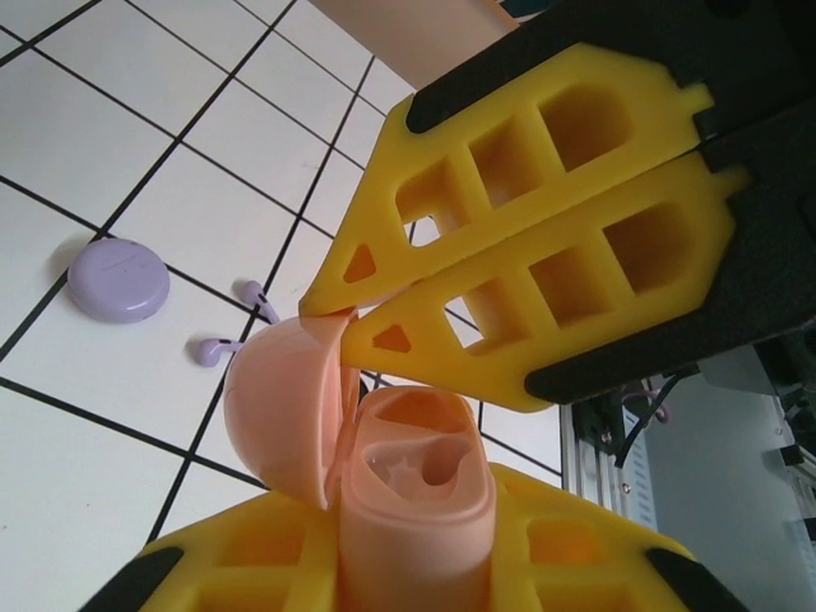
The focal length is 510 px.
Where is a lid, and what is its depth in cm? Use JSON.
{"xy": [287, 407], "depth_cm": 6.2}
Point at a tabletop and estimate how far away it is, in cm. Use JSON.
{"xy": [153, 190], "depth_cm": 32.7}
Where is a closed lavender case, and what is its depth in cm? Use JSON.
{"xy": [119, 281], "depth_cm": 26.7}
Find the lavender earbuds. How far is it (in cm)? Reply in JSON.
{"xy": [208, 349], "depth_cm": 29.1}
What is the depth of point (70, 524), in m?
0.23
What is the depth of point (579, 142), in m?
0.07
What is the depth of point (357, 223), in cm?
7.8
